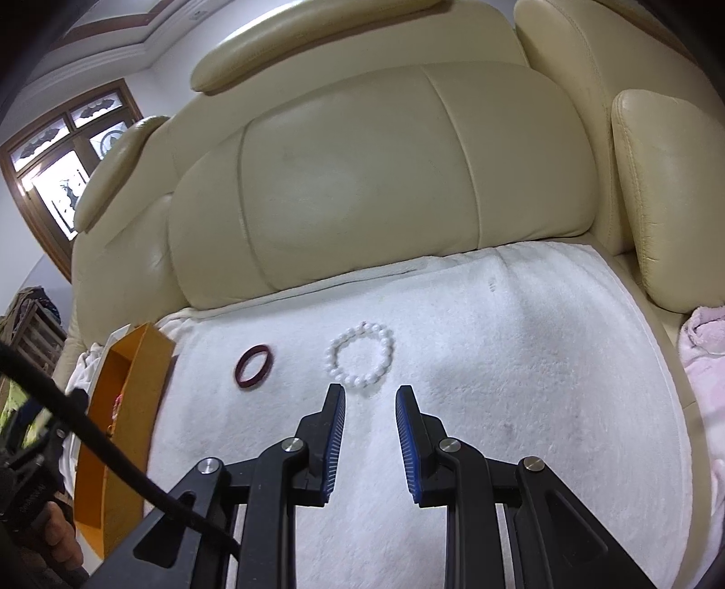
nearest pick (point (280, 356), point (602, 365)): point (602, 365)
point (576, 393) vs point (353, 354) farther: point (353, 354)
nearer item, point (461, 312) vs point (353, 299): point (461, 312)
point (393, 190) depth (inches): 11.1
